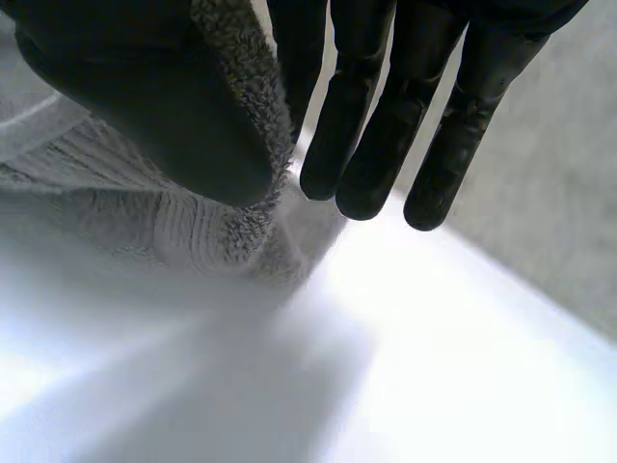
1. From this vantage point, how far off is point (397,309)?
308 mm
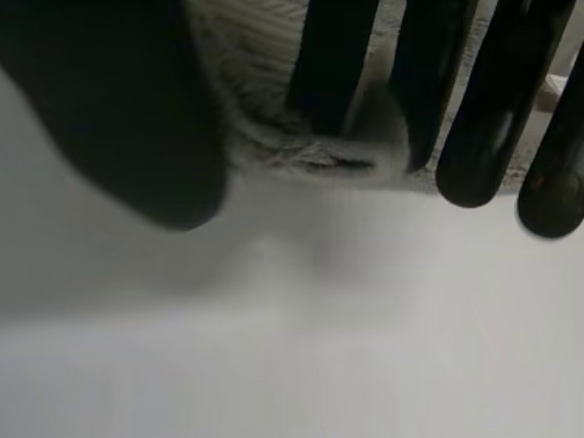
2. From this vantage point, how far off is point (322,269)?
185 mm
